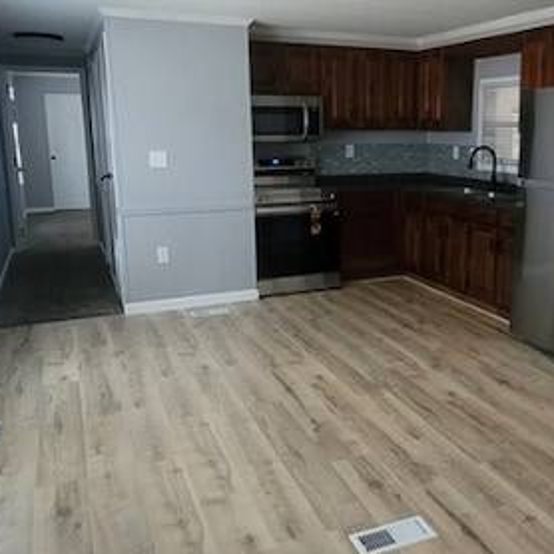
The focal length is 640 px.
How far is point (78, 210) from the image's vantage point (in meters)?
10.7

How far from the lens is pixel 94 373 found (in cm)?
407

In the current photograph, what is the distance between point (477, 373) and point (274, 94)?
118 inches

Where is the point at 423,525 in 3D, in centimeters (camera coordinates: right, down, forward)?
(56, 92, 236)

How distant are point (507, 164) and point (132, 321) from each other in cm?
335

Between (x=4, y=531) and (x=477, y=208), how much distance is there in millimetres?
3693

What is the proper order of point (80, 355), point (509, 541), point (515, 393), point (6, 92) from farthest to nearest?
point (6, 92), point (80, 355), point (515, 393), point (509, 541)

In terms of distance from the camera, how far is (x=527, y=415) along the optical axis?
316 centimetres

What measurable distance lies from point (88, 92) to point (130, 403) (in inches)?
205

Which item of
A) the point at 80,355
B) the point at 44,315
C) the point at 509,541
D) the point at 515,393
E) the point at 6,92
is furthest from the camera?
the point at 6,92

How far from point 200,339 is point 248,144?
5.38 feet

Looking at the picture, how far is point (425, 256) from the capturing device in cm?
567

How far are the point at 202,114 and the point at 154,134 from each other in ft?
1.27

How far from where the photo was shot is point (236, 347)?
14.4 ft

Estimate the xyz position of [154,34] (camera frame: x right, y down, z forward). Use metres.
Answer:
(-0.84, -1.76, 4.80)

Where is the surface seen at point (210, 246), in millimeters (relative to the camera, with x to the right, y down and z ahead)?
(-486, -258, 5322)

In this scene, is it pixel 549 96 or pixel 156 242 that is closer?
pixel 549 96

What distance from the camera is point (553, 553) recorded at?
214 centimetres

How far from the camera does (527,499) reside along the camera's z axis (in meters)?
2.46

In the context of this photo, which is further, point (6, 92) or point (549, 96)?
point (6, 92)

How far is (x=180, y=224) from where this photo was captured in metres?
5.19

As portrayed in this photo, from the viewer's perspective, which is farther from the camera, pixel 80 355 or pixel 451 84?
pixel 451 84

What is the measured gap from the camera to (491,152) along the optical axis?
5.49 metres
